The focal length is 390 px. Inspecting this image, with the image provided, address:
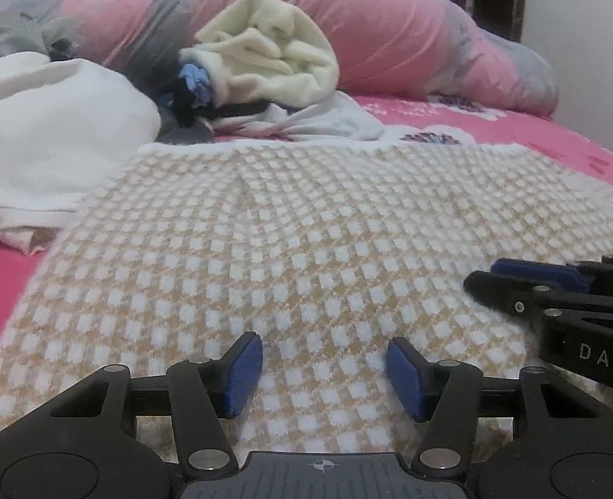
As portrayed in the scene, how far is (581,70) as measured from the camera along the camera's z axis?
1.347 meters

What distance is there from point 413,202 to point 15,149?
33.2 cm

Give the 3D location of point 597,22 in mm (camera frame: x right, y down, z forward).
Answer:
(1287, -1034, 1171)

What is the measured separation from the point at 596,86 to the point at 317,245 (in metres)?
1.827

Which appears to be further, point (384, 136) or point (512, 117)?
point (512, 117)

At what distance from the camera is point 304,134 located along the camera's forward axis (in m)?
0.505

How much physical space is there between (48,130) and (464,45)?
880 millimetres

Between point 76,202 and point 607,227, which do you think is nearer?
point 607,227

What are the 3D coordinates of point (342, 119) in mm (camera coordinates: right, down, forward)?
(50, -185, 537)

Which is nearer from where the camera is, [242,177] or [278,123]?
[242,177]

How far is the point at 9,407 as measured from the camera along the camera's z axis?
99 millimetres

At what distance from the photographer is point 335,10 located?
1.979 ft

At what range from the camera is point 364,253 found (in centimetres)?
19.0

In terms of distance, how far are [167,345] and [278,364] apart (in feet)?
0.147

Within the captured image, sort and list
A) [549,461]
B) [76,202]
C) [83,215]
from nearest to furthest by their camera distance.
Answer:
1. [549,461]
2. [83,215]
3. [76,202]

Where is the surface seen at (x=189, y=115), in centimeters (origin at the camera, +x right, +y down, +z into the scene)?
(-15.3, -17.4, 47.5)

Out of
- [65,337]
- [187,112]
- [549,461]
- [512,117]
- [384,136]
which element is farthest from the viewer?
[512,117]

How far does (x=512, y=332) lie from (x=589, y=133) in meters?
1.797

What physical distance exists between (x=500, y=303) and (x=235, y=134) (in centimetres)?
44.3

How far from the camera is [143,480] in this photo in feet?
0.173

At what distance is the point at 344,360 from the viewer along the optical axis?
14.9 cm

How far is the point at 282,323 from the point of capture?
162 mm

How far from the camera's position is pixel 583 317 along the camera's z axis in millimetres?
115
